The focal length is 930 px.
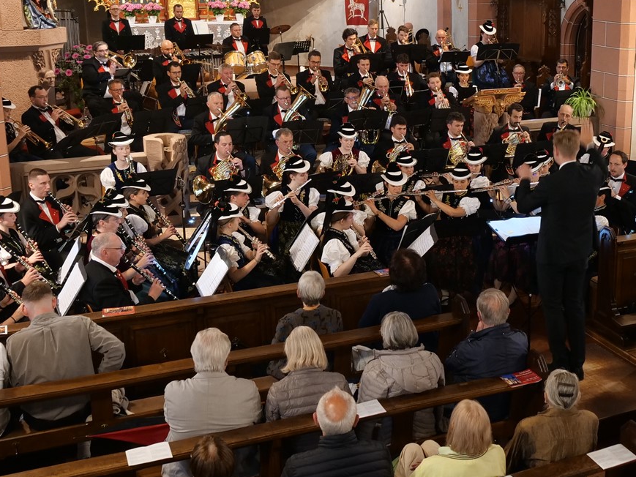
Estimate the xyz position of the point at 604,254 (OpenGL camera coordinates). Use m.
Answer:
(2.40, -0.14, -7.58)

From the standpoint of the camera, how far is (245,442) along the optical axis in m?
4.77

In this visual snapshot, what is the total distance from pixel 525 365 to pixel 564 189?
118 centimetres

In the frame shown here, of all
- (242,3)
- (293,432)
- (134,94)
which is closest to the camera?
(293,432)

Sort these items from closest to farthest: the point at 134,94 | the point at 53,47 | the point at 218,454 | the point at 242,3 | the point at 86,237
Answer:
the point at 218,454 → the point at 86,237 → the point at 134,94 → the point at 53,47 → the point at 242,3

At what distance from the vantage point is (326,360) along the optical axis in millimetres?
5026

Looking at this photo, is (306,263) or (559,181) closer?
(559,181)

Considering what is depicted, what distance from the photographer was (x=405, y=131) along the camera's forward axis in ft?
31.8

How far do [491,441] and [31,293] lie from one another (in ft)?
9.30

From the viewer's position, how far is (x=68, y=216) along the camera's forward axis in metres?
8.43

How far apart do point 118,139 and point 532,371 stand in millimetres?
5528

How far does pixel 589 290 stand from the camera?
7952 millimetres

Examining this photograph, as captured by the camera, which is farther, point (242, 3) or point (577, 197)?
point (242, 3)

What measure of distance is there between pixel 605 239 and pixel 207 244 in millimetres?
3251

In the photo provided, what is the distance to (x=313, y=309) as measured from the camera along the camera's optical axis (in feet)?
19.5

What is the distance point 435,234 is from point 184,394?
3559mm

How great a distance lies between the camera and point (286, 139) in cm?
932

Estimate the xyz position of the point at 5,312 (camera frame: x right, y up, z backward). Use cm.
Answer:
(-223, -52, -706)

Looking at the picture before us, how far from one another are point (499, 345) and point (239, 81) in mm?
9430

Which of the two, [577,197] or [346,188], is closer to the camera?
[577,197]

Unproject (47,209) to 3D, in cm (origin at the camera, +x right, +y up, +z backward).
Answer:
(-232, 26, -841)

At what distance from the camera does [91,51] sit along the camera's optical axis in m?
18.4

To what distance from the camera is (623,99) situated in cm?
1200
